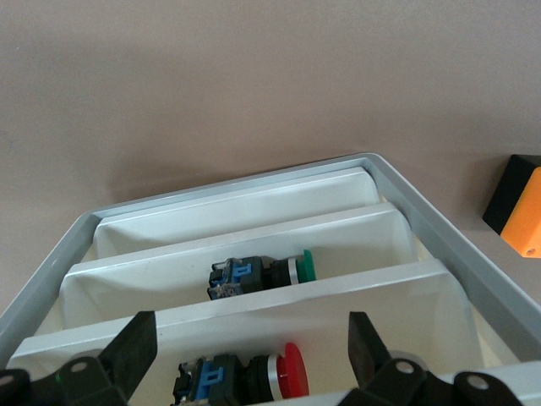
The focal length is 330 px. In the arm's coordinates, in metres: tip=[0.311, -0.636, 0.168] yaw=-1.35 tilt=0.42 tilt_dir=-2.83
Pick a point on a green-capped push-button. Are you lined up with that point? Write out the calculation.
Green-capped push-button: at (262, 272)
Where the gripper would land: (252, 295)
Error right in the picture ≈ 0.005 m
Error up in the picture ≈ -0.024 m, ignoring height (the point only appears above the landing spot because of the viewpoint)
Picture right, in the arm's axes = (cos(yaw), sin(yaw)) = (cos(-1.35), sin(-1.35)) = (0.219, -0.976)
Picture up, in the arm's axes = (-sin(yaw), cos(yaw)) = (0.976, 0.219)
Move = error right × picture right + error up × picture up = 0.005 × (0.219, -0.976) + (-0.024) × (0.976, 0.219) = (-0.022, -0.010) m
Goal = tip + move = (0.311, -0.636) + (-0.022, -0.010) = (0.289, -0.646) m
Distance to move = √((-0.022)² + (-0.010)²) = 0.024 m
Lined up (within 0.02 m)? 0.024 ≥ 0.02, so no
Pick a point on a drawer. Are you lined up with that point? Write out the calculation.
Drawer: at (254, 220)
Where the gripper would land: (252, 295)
Error right in the picture ≈ -0.002 m
Error up in the picture ≈ -0.027 m, ignoring height (the point only appears above the landing spot because of the viewpoint)
Picture right, in the arm's axes = (cos(yaw), sin(yaw)) = (cos(-1.35), sin(-1.35)) = (0.219, -0.976)
Picture up, in the arm's axes = (-sin(yaw), cos(yaw)) = (0.976, 0.219)
Move = error right × picture right + error up × picture up = -0.002 × (0.219, -0.976) + (-0.027) × (0.976, 0.219) = (-0.027, -0.004) m
Goal = tip + move = (0.311, -0.636) + (-0.027, -0.004) = (0.284, -0.640) m
Distance to move = √((-0.027)² + (-0.004)²) = 0.027 m
Lined up (within 0.02 m)? 0.027 ≥ 0.02, so no
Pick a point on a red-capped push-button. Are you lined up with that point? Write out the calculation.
Red-capped push-button: at (245, 378)
Where the gripper would land: (252, 295)
Error right in the picture ≈ -0.007 m
Error up in the picture ≈ -0.048 m
Picture right, in the arm's axes = (cos(yaw), sin(yaw)) = (cos(-1.35), sin(-1.35)) = (0.219, -0.976)
Picture up, in the arm's axes = (-sin(yaw), cos(yaw)) = (0.976, 0.219)
Move = error right × picture right + error up × picture up = -0.007 × (0.219, -0.976) + (-0.048) × (0.976, 0.219) = (-0.048, -0.004) m
Goal = tip + move = (0.311, -0.636) + (-0.048, -0.004) = (0.263, -0.640) m
Distance to move = √((-0.048)² + (-0.004)²) = 0.048 m
Lined up (within 0.02 m)? 0.048 ≥ 0.02, so no
